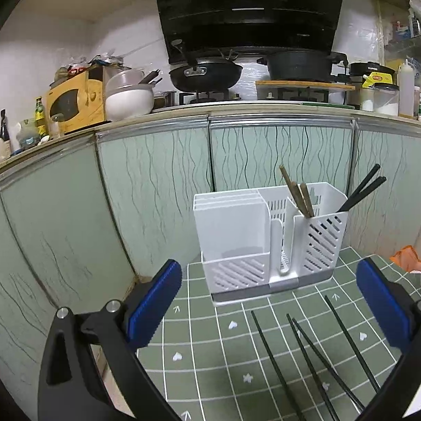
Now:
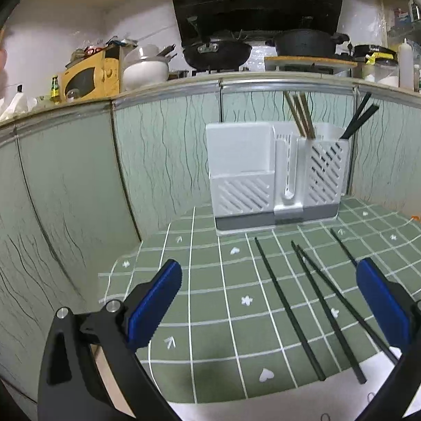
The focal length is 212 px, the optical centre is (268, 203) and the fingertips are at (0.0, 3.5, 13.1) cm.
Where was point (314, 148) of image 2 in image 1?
[311, 226]
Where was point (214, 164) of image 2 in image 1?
[205, 244]
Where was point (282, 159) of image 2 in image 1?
[277, 239]
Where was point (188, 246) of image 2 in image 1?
[186, 318]
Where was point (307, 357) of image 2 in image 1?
out of view
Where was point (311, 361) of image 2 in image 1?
out of view
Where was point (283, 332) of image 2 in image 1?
[281, 405]
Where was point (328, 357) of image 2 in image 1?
out of view
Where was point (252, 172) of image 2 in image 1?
[246, 254]
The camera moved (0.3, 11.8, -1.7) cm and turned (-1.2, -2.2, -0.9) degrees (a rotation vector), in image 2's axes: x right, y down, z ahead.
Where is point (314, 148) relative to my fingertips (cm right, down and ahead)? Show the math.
In image 1: (311, 226)
Lens distortion: small
With the camera's turn undone = (311, 226) rotated by (1.2, 2.2, 0.9) degrees = (319, 222)
Parallax in y = 222 - 148 = 74 px
Pixels from centre = 222 - 203 = 19 px
Depth = (focal length * move down - pixels from centre * move ahead) / parallax = (212 * 11.8 - 19 * (-1.7)) / 74 = (2501.6 - (-32.3)) / 74 = 2533.9 / 74 = 34.2 cm
Right of the camera ~ 7.7 cm
Down from the camera ~ -9.3 cm
Offset = (right, down, depth) - fingertips = (7.7, -9.3, 34.2) - (0.0, 3.5, 13.1) = (7.7, -12.8, 21.1) cm
Between the fingers? no
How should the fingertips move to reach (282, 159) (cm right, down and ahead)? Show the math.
In image 1: (277, 239)
Lens distortion: small
With the camera's turn undone = (277, 239) rotated by (1.2, 2.2, 0.9) degrees = (285, 235)
Parallax in y = 235 - 159 = 76 px
Pixels from centre = 235 - 203 = 32 px
Depth = (focal length * move down - pixels from centre * move ahead) / parallax = (212 * 11.8 - 32 * (-1.7)) / 76 = (2501.6 - (-54.4)) / 76 = 2556 / 76 = 33.6 cm
Right of the camera ~ 2.3 cm
Down from the camera ~ -7.1 cm
Offset = (right, down, depth) - fingertips = (2.3, -7.1, 33.6) - (0.0, 3.5, 13.1) = (2.3, -10.6, 20.5) cm
Between the fingers? no
